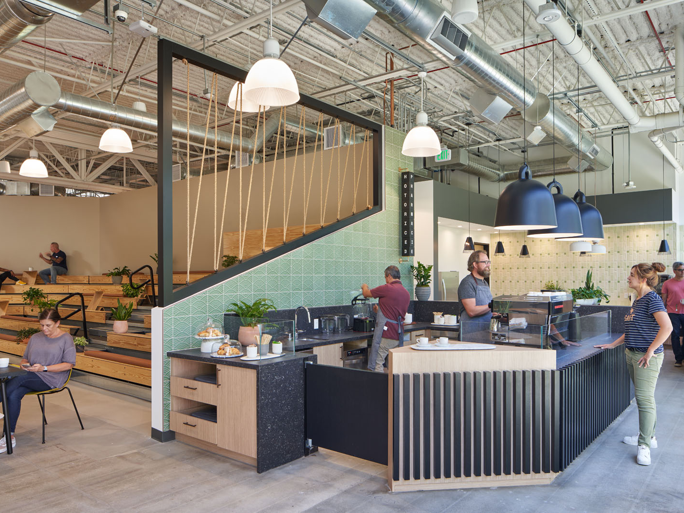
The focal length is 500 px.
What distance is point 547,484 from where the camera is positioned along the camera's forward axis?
140 inches

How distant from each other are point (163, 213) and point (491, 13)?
485 cm

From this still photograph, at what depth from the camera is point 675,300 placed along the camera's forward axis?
8.07m

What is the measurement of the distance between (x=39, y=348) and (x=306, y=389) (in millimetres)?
2584

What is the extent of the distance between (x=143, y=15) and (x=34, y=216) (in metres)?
9.81

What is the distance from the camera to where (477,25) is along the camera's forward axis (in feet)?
23.0

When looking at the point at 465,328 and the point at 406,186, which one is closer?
the point at 465,328

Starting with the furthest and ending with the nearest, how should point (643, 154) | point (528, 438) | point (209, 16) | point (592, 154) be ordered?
1. point (643, 154)
2. point (592, 154)
3. point (209, 16)
4. point (528, 438)

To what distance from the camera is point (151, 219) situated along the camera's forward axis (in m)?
12.6

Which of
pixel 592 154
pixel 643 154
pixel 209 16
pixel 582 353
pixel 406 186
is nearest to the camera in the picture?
pixel 582 353

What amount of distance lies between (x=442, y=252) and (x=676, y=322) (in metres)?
4.68

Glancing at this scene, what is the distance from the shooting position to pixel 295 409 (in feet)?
13.5

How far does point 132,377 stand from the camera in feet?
21.2

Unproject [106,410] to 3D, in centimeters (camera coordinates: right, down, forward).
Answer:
(-268, 176, 578)

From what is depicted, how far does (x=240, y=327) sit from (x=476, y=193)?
8.00 m

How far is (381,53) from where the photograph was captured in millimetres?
7927

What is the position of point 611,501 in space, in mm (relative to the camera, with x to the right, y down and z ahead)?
(1778, 1613, 3305)

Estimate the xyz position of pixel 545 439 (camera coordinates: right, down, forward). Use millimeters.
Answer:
(1418, 1273, 3500)

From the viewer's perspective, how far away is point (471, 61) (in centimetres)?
548

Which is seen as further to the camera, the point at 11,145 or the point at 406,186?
the point at 11,145

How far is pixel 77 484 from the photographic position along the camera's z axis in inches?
145

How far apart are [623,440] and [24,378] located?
215 inches

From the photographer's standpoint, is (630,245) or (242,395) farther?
(630,245)
